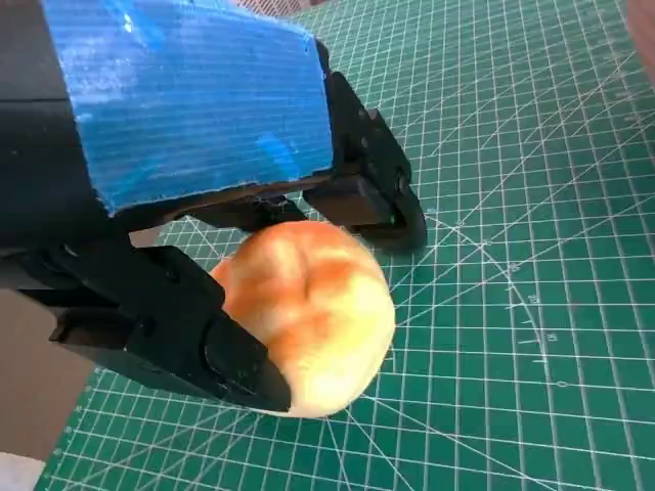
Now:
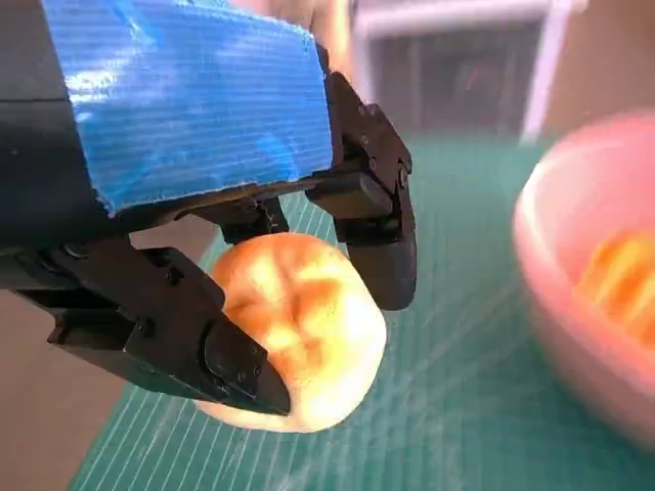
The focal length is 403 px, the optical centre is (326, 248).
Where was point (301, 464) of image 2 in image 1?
hidden
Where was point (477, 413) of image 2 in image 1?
[564, 249]
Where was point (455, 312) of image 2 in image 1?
[518, 136]
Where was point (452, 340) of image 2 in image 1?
[517, 169]
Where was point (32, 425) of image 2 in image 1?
[41, 343]
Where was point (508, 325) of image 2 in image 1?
[598, 136]
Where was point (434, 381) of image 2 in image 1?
[496, 221]
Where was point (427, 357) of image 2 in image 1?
[483, 195]
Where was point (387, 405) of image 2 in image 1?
[434, 260]
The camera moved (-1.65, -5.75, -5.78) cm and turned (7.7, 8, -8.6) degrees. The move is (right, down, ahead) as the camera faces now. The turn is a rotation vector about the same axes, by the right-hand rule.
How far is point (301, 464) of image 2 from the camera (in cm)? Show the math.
Match in image 1: hidden, so can't triangulate
Depth: about 21.6 cm
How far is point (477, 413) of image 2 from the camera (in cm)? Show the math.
Match in image 1: (564, 249)
Lens distortion: small
Corrected for the turn = (564, 249) rotated by (-7.7, -8, 8.6) degrees = (490, 331)
Parallax in y = 331 - 413 = -82 px
Pixels from centre = 331 - 248 = 83 px
Depth = (focal length * move down - pixels from centre * move ahead) / parallax = (403 * (-5.75) - 83 * (-5.78)) / (-82) = (-2317.25 - (-479.74)) / (-82) = -1837.51 / (-82) = 22.4 cm
